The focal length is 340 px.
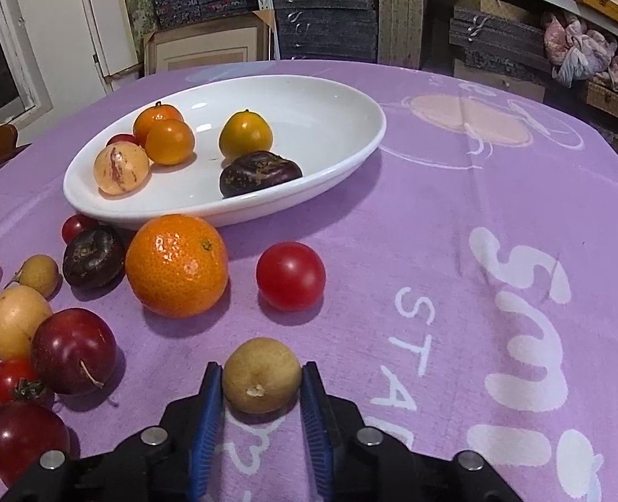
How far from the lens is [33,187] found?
11.51 inches

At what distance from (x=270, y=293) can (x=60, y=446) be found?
0.110 m

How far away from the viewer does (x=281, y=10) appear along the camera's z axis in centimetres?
109.7

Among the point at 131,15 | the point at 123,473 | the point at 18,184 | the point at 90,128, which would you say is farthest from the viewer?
the point at 131,15

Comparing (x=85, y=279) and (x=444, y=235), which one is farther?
(x=444, y=235)

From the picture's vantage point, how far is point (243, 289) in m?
0.168

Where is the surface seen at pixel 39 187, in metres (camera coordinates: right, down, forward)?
(-0.295, -0.082, 0.286)

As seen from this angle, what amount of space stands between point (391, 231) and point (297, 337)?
0.090 metres

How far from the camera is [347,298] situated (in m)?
0.162

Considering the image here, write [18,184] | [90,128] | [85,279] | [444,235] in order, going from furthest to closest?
[90,128], [18,184], [444,235], [85,279]

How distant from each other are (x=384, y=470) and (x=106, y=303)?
0.545ft

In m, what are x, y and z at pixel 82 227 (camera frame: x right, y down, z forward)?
(-0.145, -0.019, 0.183)

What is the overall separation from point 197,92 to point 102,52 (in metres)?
1.329

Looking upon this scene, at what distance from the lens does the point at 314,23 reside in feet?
3.611

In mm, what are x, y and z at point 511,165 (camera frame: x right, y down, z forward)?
(190, -83, 267)

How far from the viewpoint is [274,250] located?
148mm

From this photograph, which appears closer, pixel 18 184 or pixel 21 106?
pixel 18 184

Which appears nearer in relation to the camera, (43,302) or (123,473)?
(123,473)

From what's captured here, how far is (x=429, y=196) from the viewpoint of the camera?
22.4cm

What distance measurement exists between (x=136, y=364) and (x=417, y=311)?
13.5 centimetres

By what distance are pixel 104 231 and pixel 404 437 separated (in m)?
0.188

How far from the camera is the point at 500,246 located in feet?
0.615

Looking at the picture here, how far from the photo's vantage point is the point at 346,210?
0.212m
